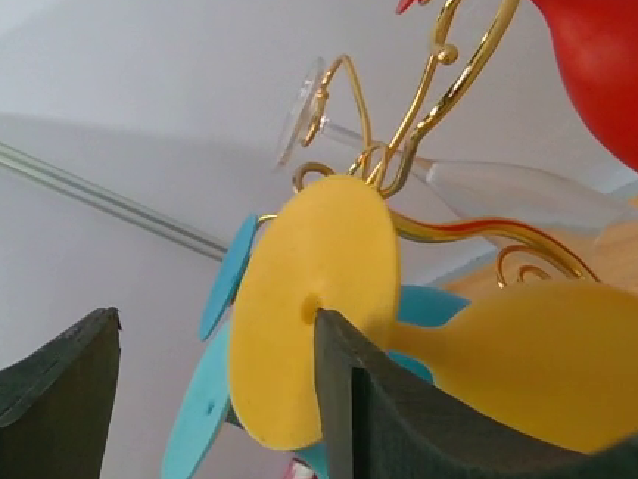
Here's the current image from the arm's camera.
How far does the camera sit from the point at [609, 168], in cm?
about 66.5 centimeters
So is the point at [59, 92] further from the camera than 40 centimeters, would you say? Yes or no?
yes
Is the separation between the point at [332, 266] and the camera under 8.2 centimeters? Yes or no?
no
The point at [357, 344] vs the point at [44, 266]: is the first one nearer the camera? Yes or no?
yes
